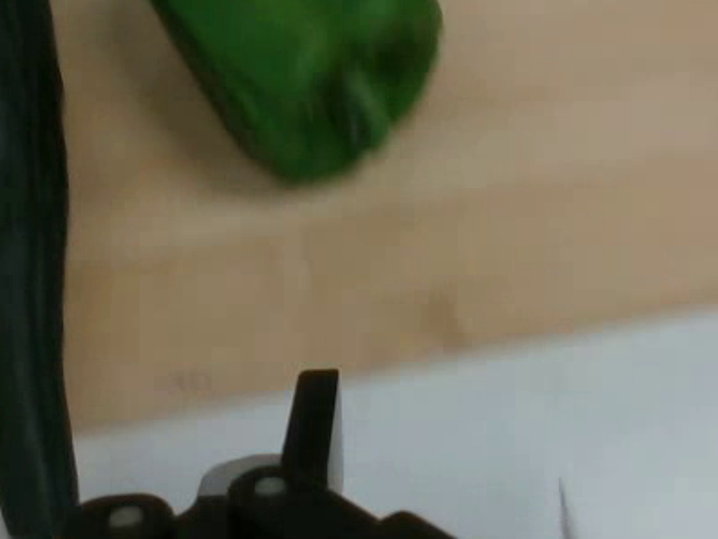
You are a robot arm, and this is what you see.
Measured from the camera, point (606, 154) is 0.328 meters away.
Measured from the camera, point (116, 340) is 0.311 meters away.
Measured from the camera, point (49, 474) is 0.280 meters away.
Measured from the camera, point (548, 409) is 0.311 meters away.
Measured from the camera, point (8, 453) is 0.279 meters away.
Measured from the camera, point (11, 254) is 0.292 meters away.
